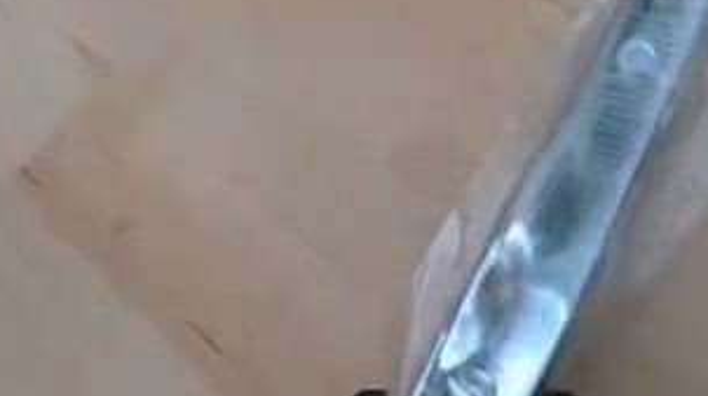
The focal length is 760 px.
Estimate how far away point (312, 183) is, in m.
0.126
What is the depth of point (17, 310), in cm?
13.2
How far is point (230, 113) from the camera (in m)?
0.131
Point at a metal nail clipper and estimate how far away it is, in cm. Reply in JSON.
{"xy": [498, 347], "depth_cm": 10.7}
